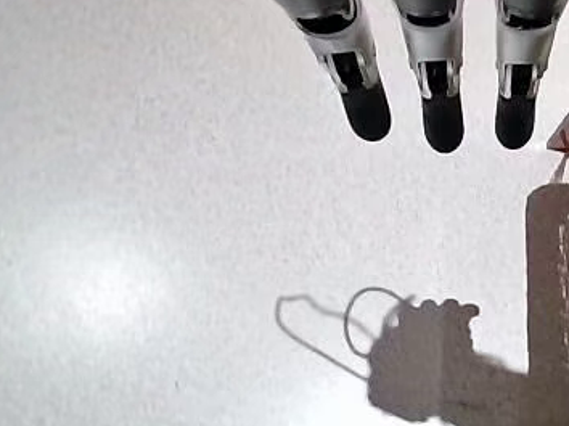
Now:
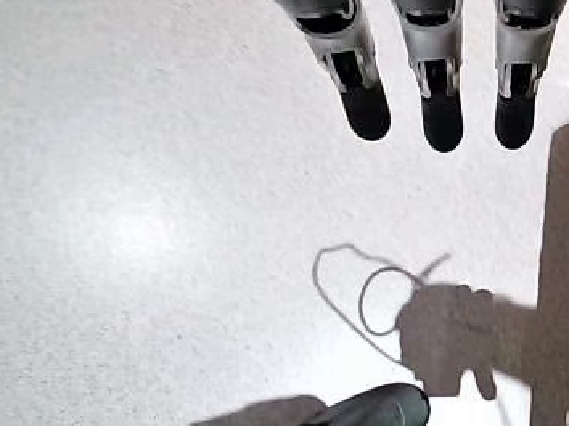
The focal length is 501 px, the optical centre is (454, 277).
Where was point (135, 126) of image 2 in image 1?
[106, 228]
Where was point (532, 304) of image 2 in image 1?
[524, 373]
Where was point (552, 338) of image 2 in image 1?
[546, 408]
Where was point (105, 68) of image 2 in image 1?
[71, 170]
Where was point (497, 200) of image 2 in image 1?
[480, 270]
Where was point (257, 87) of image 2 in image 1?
[230, 177]
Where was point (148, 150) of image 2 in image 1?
[121, 252]
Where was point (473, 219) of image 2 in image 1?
[457, 292]
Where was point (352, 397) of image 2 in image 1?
out of view
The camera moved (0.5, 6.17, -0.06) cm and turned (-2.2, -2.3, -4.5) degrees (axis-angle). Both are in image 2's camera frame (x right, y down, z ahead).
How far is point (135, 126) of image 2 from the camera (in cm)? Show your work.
Same point in image 1: (106, 228)
Lens distortion: small
With the camera's turn undone = (106, 228) rotated by (2.2, 2.3, 4.5) degrees = (139, 184)
Parallax in y = 184 - 126 = 58 px
Pixels from centre = 184 - 277 = -93 px
Depth = (focal length · move down - pixels from centre · move ahead) / parallax = (501 · 6.17 - (-93) · (-0.06)) / 58 = (3091.17 - 5.58) / 58 = 3085.59 / 58 = 53.2 cm
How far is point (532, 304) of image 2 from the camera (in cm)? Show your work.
Same point in image 1: (524, 373)
Lens distortion: small
With the camera's turn undone = (524, 373) rotated by (2.2, 2.3, 4.5) degrees = (537, 360)
Parallax in y = 360 - 304 = 56 px
Pixels from centre = 360 - 277 = 83 px
Depth = (focal length · move down - pixels from centre · move ahead) / parallax = (501 · 6.17 - 83 · (-0.06)) / 56 = (3091.17 - (-4.98)) / 56 = 3096.15 / 56 = 55.3 cm
